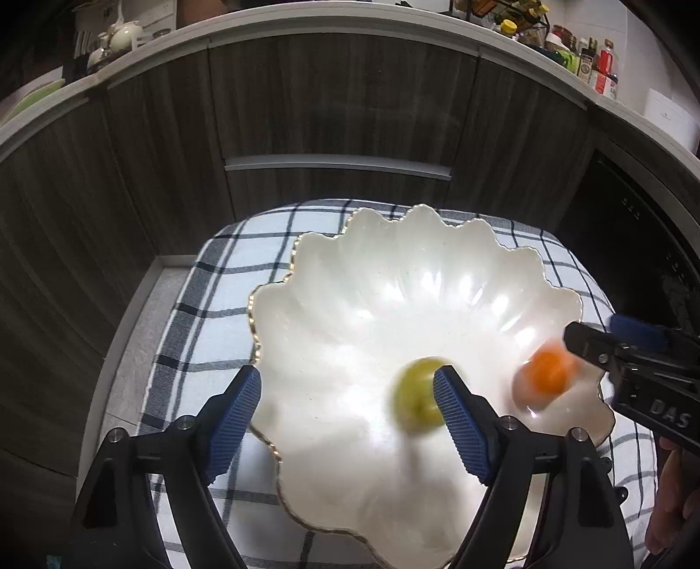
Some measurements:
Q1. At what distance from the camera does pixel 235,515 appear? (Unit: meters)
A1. 0.13

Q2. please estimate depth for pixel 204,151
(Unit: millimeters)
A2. 540

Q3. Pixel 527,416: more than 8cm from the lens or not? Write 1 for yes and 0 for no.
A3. 1

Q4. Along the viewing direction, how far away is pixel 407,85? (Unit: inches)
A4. 17

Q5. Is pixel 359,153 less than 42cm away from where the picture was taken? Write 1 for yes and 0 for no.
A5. 0

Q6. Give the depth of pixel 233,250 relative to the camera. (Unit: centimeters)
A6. 28

